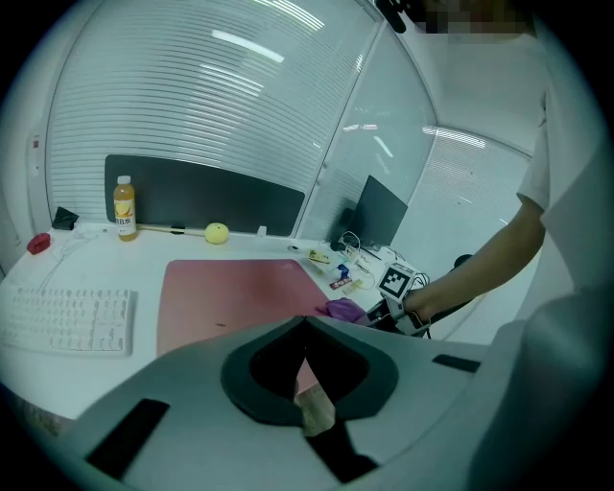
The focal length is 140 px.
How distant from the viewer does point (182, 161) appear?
1.115 feet

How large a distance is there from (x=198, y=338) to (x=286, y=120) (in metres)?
0.729

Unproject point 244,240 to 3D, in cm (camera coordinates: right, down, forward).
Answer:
(-25.2, -2.6, 57.6)

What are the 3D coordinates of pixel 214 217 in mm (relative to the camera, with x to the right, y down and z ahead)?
(-348, -113, 500)

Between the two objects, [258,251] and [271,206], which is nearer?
[258,251]

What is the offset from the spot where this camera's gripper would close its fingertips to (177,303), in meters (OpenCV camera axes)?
(-0.278, 0.068, 0.128)

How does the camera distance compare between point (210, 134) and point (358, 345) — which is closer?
point (358, 345)

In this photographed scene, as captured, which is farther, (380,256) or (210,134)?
(380,256)

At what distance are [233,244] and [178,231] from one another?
0.208 metres

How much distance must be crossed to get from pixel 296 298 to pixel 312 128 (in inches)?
26.82

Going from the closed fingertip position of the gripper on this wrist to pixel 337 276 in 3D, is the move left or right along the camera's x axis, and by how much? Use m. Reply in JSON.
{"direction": "right", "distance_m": 0.122}

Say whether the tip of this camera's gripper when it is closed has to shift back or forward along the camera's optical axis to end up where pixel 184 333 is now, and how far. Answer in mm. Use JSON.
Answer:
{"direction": "forward", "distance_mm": 88}

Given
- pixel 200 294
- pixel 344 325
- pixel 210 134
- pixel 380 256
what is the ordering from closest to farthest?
pixel 344 325 < pixel 200 294 < pixel 210 134 < pixel 380 256

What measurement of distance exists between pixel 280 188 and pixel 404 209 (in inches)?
38.44

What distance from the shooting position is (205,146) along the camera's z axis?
0.377 m

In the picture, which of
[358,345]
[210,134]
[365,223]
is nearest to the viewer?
[358,345]

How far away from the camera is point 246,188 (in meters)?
0.507

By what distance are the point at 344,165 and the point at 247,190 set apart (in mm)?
543

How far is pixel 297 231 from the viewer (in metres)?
0.782

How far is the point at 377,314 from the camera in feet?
0.988

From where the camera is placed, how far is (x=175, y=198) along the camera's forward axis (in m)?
0.386

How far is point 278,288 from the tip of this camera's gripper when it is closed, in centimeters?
32.3

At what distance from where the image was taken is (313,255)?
1.918ft

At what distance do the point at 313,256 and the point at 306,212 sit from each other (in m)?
0.279

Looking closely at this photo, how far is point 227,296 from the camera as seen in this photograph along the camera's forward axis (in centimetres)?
31.6

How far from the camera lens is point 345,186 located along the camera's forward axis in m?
0.808

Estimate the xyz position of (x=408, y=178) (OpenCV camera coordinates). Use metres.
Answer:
(1.003, -0.659, 1.155)
